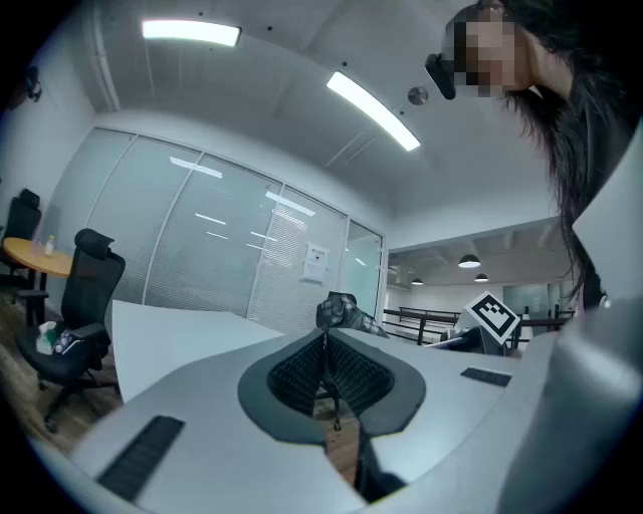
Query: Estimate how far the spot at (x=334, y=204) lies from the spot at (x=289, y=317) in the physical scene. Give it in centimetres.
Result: My estimate is 167.7cm.
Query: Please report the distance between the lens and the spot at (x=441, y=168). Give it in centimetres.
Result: I'd say 215.2cm.
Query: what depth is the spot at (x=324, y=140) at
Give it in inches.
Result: Roughly 89.1in.
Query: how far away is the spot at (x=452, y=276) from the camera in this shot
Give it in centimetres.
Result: The spot at (x=452, y=276) sits about 453.0cm away.
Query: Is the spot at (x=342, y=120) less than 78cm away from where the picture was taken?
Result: no
